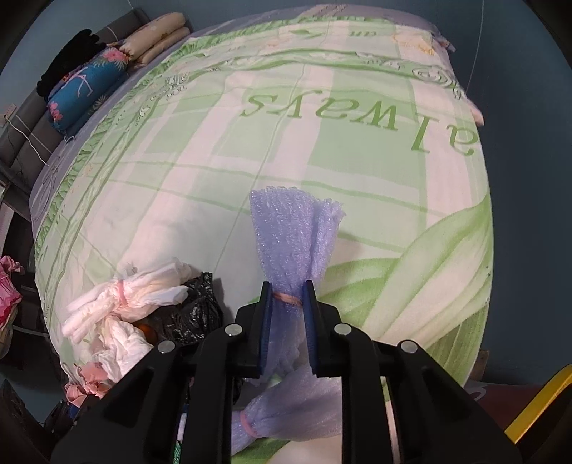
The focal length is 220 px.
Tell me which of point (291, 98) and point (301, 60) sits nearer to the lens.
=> point (291, 98)
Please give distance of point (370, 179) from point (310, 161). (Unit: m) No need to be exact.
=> 0.07 m
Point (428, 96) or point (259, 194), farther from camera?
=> point (428, 96)
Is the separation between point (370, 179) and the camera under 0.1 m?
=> no
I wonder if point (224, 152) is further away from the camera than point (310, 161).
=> yes
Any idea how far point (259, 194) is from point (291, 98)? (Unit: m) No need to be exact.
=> 0.22 m
